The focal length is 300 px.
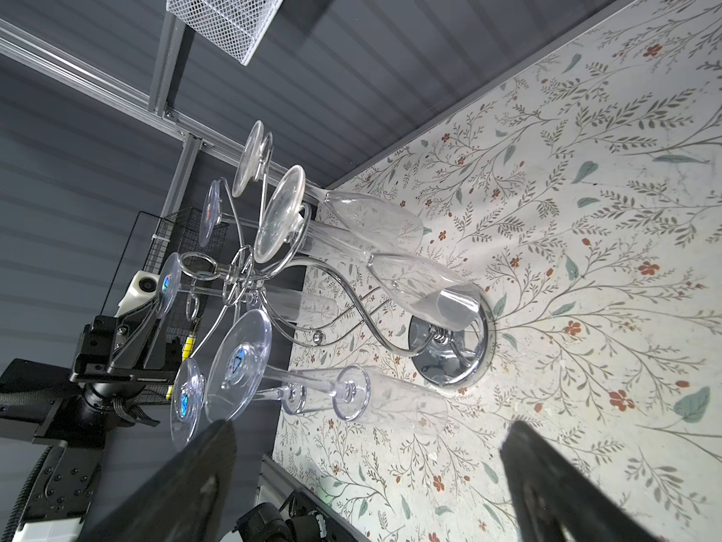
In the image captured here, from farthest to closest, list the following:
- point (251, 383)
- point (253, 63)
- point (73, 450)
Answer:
point (253, 63) > point (73, 450) > point (251, 383)

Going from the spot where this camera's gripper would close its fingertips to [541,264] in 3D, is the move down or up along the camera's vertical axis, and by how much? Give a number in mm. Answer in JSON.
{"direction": "up", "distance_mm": 56}

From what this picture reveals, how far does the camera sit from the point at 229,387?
20.4 centimetres

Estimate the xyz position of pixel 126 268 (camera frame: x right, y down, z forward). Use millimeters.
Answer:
(-529, -7, 703)

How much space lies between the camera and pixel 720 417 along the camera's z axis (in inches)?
9.54

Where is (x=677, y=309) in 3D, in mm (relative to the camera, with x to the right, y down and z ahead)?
(297, 34, 276)

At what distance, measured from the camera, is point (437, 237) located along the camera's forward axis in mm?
538

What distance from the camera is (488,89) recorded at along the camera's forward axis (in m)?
0.527

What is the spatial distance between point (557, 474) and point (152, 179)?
0.918 metres

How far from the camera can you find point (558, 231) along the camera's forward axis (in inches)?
14.85

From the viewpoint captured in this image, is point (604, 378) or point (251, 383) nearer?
point (251, 383)

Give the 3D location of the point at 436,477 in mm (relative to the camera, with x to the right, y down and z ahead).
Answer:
(107, 270, 427)

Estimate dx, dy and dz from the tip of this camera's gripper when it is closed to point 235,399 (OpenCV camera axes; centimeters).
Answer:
(-8.0, 2.7, 9.9)

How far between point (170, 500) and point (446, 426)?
435mm

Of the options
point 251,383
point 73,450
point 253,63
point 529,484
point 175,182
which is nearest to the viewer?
point 529,484

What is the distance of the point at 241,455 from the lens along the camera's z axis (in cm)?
81.6

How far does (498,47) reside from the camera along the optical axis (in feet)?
1.626

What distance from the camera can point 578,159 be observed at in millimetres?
378

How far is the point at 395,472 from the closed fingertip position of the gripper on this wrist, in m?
0.465

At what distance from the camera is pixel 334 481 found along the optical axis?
0.593m

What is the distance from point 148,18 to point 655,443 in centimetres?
90.6

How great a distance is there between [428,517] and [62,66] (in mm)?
1059

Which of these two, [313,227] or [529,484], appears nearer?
[529,484]

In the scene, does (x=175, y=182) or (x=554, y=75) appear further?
(x=175, y=182)

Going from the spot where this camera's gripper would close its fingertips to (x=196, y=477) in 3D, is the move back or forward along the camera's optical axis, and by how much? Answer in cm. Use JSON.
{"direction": "back", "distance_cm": 2.2}

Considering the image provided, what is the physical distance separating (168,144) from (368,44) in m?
0.573

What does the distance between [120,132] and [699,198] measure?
102.7 cm
